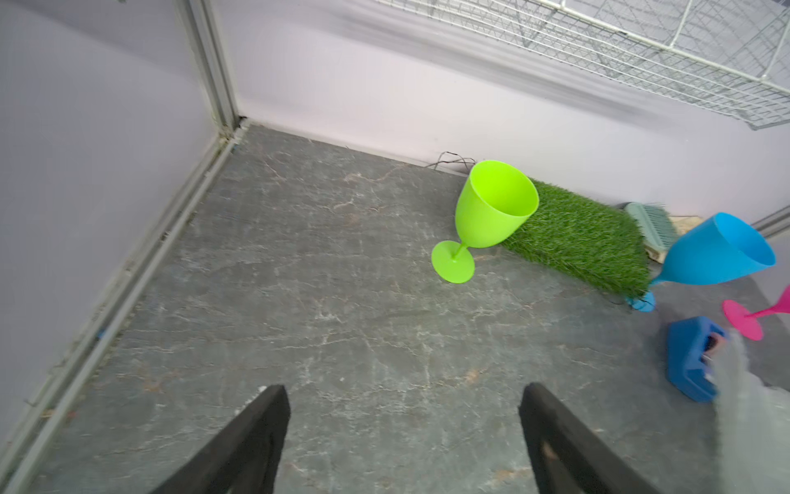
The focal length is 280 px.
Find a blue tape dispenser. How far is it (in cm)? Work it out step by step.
Location: (693, 363)
Endpoints: (686, 396), (699, 316)
Span in pixels = √((699 − 686)² + (396 − 316)²) = 81 px
Physical span ≈ 12.1 cm
Distance = focal length × physical span ÷ span in pixels = 280 × 12.1 ÷ 81 = 41.8 cm
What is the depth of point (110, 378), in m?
0.286
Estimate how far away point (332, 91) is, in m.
0.501
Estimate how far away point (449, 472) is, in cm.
30.6
